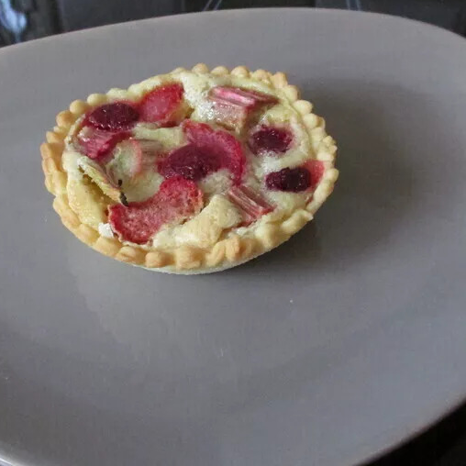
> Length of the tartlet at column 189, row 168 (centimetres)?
11 centimetres
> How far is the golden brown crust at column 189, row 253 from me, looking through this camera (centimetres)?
37 centimetres
